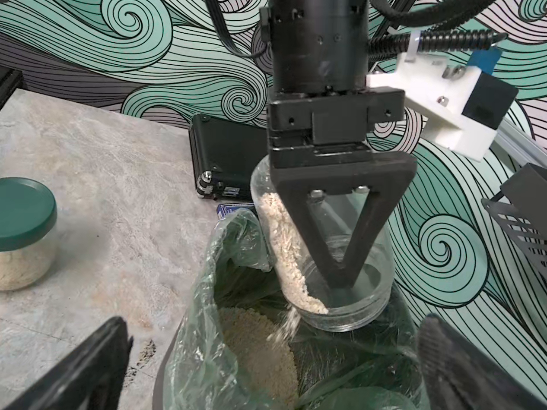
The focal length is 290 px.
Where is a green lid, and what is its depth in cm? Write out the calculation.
Position in the image: (7, 212)
Edges: (2, 178), (10, 250)
Span in pixels = √((10 - 2)² + (250 - 178)²) = 72 px
Actual span ≈ 7.9 cm
Depth = focal length × actual span / span in pixels = 290 × 7.9 / 72 = 31.8 cm
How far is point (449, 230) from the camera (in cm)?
51.8
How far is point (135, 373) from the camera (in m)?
0.36
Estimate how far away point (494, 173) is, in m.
0.47
